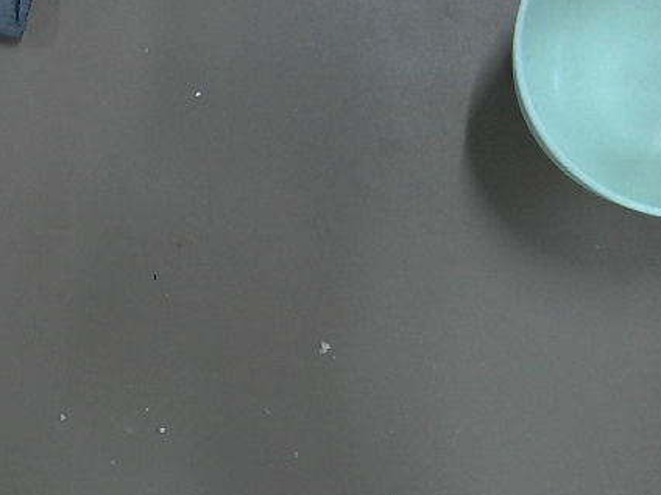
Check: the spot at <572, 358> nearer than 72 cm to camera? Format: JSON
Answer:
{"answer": true}
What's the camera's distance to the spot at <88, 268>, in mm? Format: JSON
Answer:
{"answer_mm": 349}
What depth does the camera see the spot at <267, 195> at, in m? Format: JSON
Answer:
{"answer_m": 0.347}
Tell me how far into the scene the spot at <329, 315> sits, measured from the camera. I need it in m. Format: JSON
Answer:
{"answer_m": 0.346}
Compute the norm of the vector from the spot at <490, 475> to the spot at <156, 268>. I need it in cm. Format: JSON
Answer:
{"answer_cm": 18.4}
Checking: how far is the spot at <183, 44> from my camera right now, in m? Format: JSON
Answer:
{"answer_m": 0.349}
